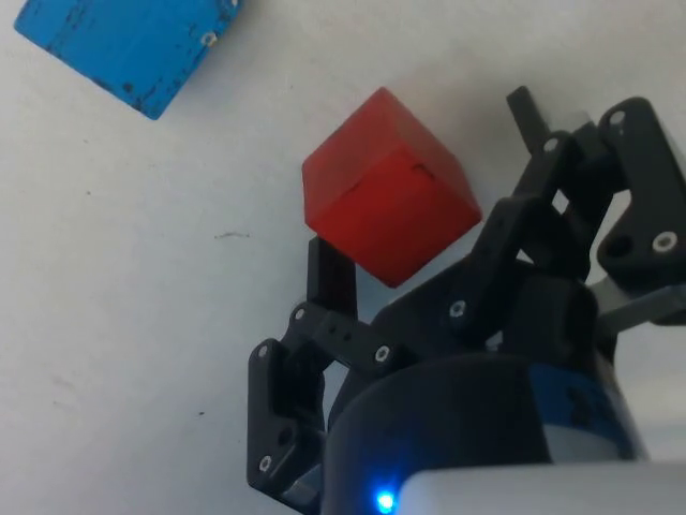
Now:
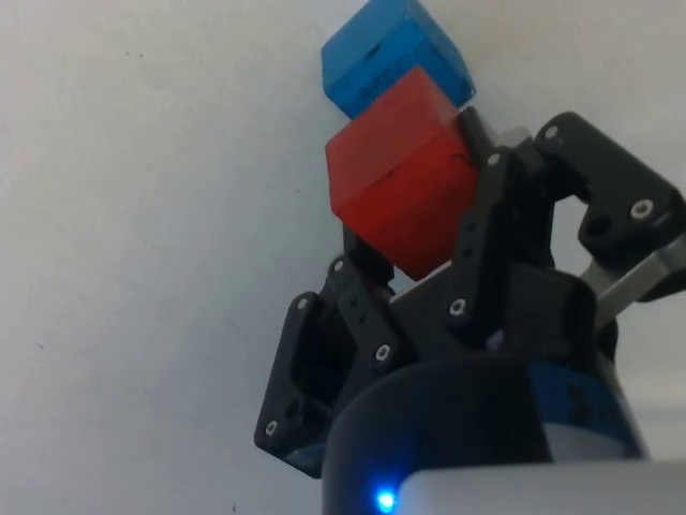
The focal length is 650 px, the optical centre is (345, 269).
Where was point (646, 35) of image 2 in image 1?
out of view
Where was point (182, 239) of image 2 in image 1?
out of view
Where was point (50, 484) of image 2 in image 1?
out of view
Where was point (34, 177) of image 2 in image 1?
out of view
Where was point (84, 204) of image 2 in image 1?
out of view
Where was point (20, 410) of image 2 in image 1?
out of view
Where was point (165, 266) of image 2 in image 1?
out of view
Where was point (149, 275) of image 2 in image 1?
out of view
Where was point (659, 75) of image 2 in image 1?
out of view
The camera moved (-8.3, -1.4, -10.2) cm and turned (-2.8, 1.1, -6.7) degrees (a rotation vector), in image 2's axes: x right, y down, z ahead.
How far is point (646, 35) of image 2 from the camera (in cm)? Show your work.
Same point in image 1: out of view, so can't triangulate
Depth ≈ 32.6 cm
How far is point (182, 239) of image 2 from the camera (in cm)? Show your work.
Same point in image 1: out of view, so can't triangulate
Depth ≈ 40.1 cm
